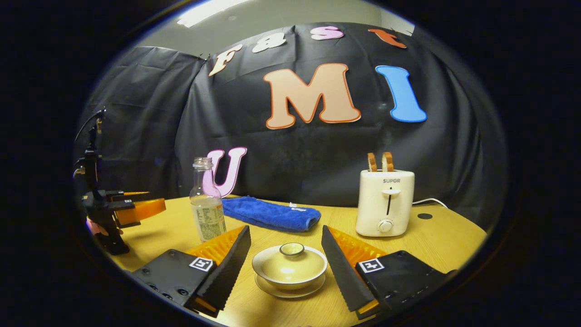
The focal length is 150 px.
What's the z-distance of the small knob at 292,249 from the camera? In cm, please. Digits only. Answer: 15.6
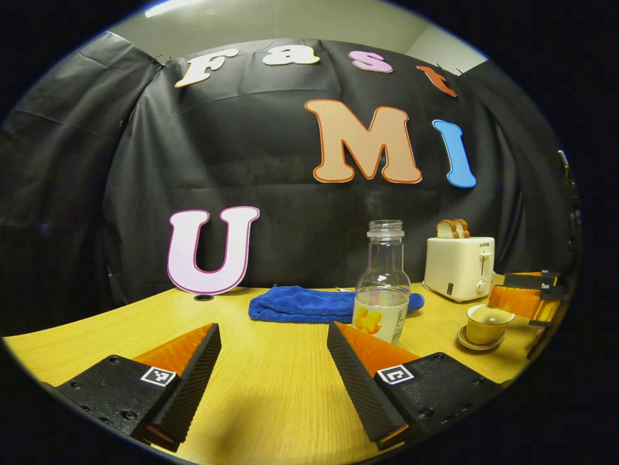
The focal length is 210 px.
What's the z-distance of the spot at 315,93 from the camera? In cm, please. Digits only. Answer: 63.4
